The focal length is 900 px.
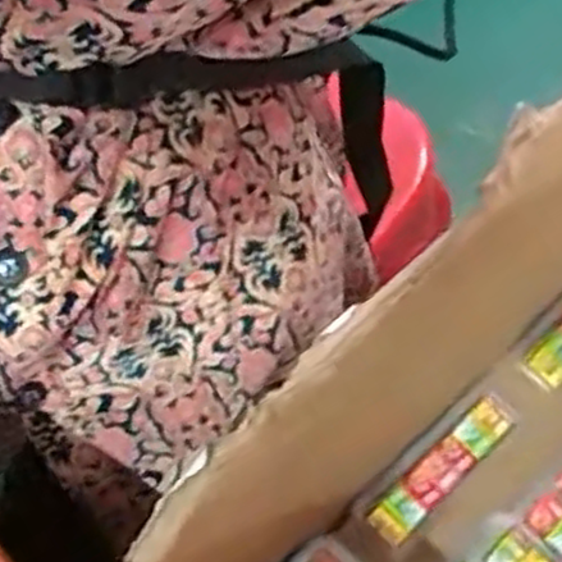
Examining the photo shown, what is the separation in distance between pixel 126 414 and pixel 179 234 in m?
0.093

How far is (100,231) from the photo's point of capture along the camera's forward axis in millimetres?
348

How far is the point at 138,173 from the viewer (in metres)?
0.346

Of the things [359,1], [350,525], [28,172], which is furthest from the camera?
[350,525]

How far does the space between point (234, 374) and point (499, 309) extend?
326 mm

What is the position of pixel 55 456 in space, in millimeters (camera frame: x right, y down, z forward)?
(-102, 80, 397)

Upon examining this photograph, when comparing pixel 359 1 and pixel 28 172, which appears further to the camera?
pixel 28 172

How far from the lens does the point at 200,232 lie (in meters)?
0.367

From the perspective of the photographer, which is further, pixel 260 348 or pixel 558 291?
pixel 558 291

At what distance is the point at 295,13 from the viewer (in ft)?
0.884

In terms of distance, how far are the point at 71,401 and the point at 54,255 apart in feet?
0.271

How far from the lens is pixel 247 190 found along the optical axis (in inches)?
14.66

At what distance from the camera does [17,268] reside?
34.3cm

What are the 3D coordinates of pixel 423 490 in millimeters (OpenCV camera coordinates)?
(96, 143, 614)

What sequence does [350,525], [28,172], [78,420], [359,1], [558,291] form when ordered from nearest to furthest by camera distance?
1. [359,1]
2. [28,172]
3. [78,420]
4. [350,525]
5. [558,291]

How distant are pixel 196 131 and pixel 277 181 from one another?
0.143 ft

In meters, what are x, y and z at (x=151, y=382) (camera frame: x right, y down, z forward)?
(-0.059, 0.046, 0.402)

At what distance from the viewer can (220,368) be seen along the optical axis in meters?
0.404

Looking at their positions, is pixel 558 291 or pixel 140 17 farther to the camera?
pixel 558 291

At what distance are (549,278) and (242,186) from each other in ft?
1.244

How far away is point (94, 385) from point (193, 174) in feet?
0.348

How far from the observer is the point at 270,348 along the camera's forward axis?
40.2cm

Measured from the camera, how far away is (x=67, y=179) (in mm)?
331
